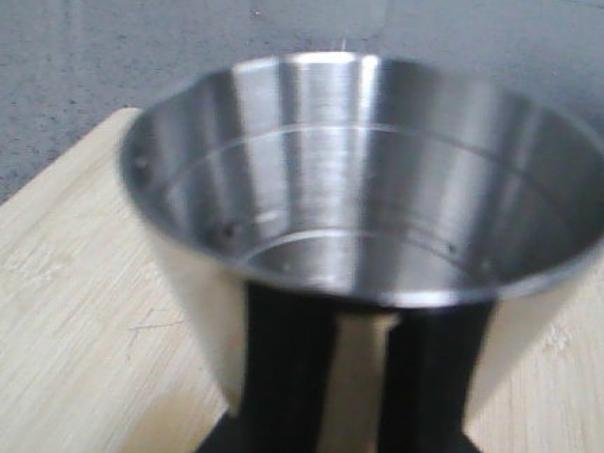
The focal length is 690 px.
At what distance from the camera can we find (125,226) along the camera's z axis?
24.0 centimetres

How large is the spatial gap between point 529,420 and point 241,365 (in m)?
0.16

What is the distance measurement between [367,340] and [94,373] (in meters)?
0.15

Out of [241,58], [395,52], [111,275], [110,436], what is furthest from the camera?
[395,52]

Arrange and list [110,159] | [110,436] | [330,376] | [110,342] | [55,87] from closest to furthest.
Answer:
[330,376]
[110,436]
[110,342]
[110,159]
[55,87]

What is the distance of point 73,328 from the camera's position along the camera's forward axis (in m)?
0.20

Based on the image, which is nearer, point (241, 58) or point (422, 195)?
point (422, 195)

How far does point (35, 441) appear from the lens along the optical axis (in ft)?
0.55

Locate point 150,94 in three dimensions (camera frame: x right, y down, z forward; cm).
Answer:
(-7.9, -6.9, 36.8)

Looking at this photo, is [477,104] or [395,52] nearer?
[477,104]

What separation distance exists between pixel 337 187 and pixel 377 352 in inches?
1.59

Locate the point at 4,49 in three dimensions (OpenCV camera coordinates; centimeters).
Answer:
(-16.0, -9.5, 38.6)

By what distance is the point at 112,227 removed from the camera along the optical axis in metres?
0.24

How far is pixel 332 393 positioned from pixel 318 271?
1.46 inches

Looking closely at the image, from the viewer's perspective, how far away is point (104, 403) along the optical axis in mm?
178

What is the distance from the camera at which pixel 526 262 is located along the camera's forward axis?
0.08 metres

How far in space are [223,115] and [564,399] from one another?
6.43 inches

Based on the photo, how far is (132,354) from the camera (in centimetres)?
19.3

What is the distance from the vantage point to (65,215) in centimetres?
24.0

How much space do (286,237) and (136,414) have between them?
0.353ft

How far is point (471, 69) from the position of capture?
0.47 m

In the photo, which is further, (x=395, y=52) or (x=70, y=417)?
(x=395, y=52)

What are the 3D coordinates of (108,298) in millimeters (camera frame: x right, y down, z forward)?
(-57, 21, 209)
